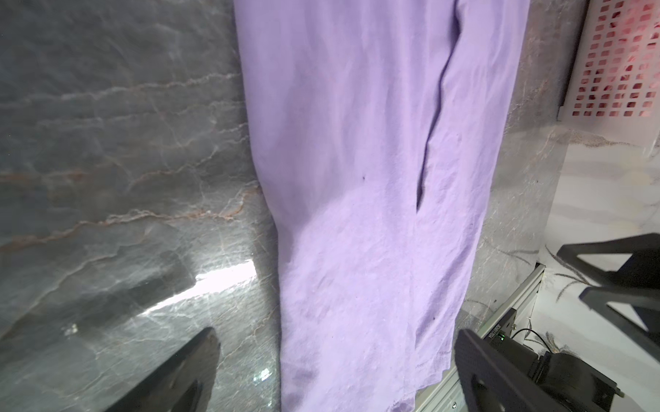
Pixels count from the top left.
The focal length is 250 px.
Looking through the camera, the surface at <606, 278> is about 23.0 centimeters away.
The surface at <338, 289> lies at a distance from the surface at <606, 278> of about 26.9 centimeters.
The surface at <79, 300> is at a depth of 9.0 centimeters.
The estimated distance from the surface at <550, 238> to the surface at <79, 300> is 81.8 centimeters.
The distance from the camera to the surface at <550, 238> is 60.2 centimeters.
